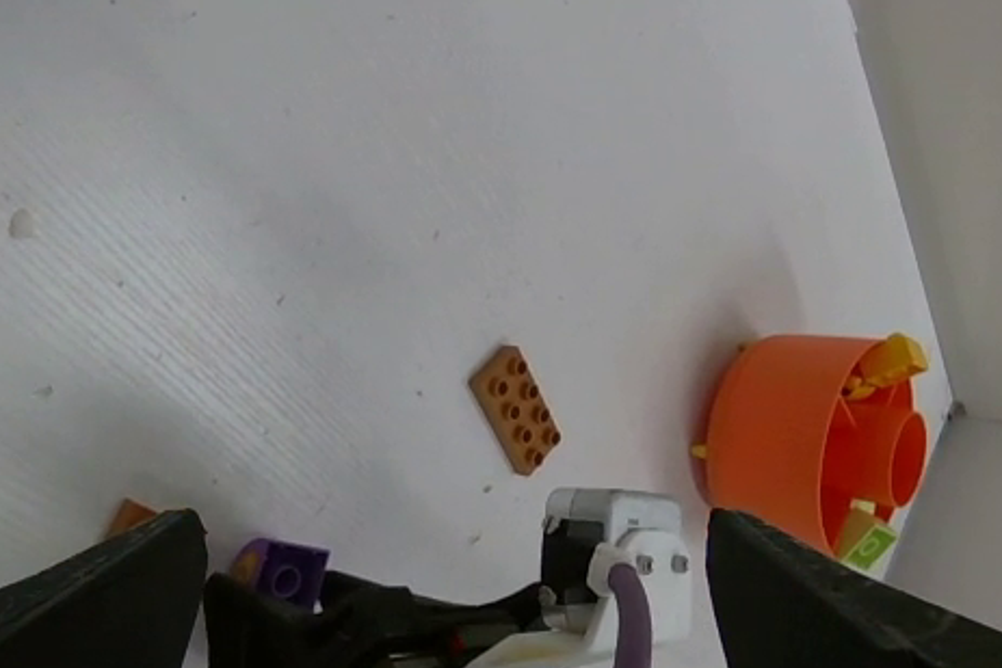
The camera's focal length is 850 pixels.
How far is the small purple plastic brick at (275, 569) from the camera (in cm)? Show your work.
Physical size ~ 3.6 cm
Opposite edges: (235, 561), (322, 580)
Apparent size = sqrt((322 - 235)**2 + (580 - 561)**2) = 89 px
Depth = focal length * physical size / apparent size = 850 * 3.6 / 89 = 34.4 cm
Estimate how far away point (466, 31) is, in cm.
38.5
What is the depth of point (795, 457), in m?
0.507
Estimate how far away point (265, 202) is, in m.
0.328
